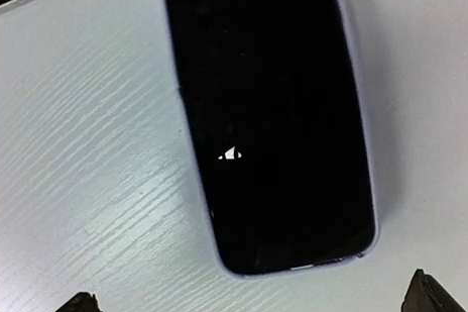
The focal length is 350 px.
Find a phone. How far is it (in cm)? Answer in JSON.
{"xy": [262, 46], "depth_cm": 13.5}
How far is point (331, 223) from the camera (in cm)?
14.2
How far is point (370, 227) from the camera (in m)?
0.14
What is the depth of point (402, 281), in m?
0.16
